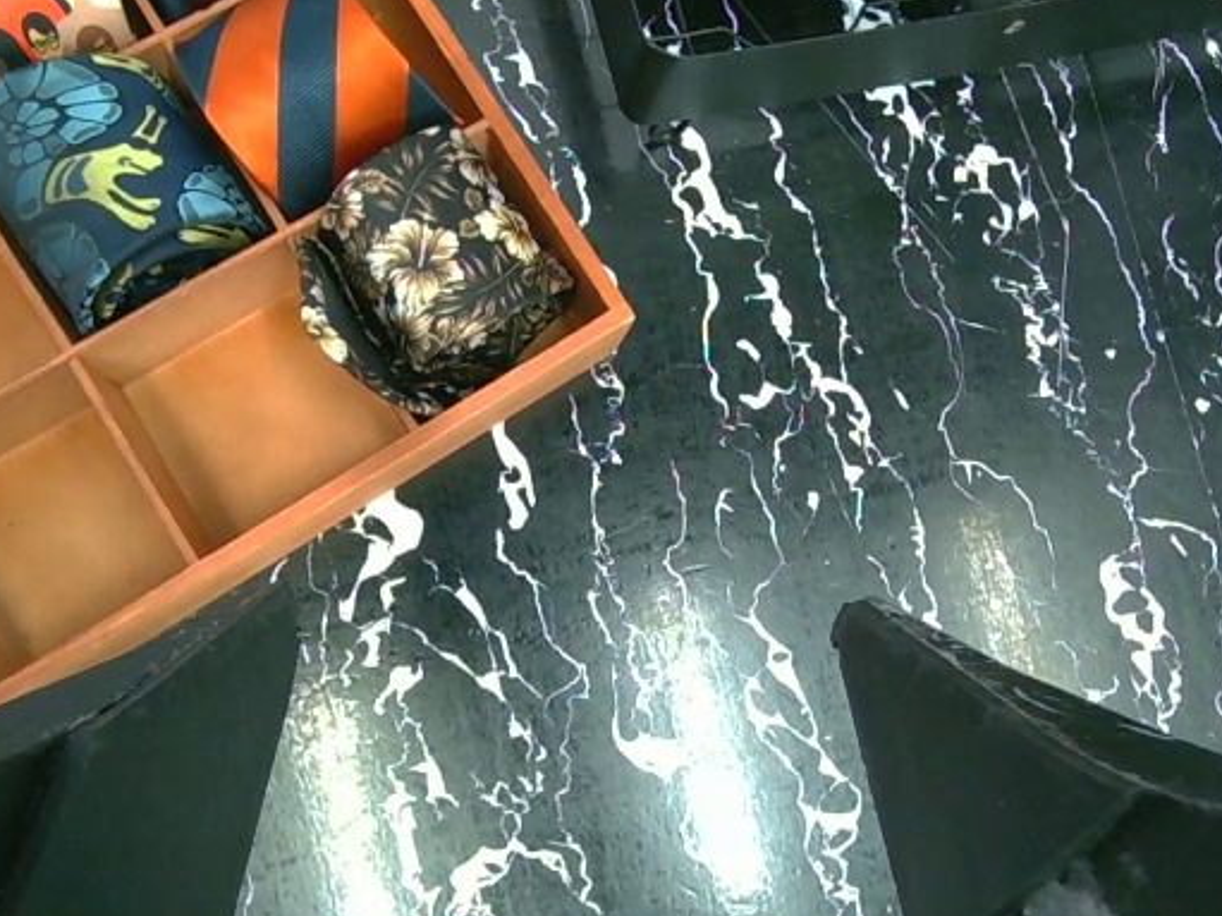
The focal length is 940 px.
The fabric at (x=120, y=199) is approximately 6.7 centimeters in width.
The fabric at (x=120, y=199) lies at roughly 28.8 centimeters from the camera.
